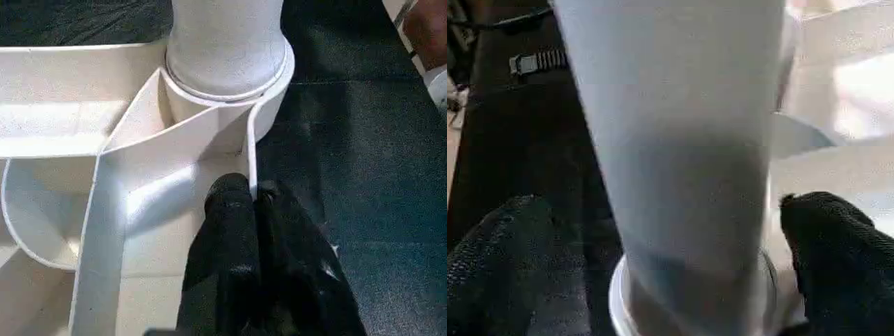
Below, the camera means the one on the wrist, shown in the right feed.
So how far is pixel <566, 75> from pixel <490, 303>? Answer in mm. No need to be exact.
about 344 mm

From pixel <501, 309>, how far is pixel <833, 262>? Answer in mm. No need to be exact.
about 66 mm

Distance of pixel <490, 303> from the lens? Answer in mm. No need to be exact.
about 66 mm

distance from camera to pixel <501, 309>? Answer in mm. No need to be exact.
about 69 mm

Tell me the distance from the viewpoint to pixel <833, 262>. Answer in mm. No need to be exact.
about 79 mm

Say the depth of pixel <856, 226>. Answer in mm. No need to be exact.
about 81 mm

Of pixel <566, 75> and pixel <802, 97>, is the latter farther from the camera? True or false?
false

